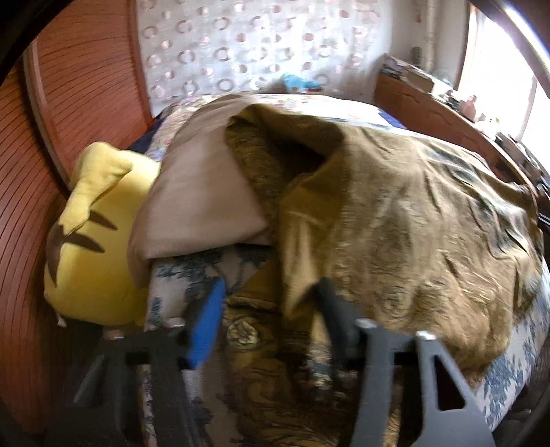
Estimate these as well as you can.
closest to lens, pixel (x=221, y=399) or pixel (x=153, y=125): pixel (x=221, y=399)
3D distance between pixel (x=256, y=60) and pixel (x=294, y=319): 80.6 inches
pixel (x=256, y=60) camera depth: 56.3 inches
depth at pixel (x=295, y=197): 5.3 inches
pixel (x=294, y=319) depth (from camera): 4.0 inches
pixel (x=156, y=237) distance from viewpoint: 5.0 inches
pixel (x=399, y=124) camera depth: 43.2 inches
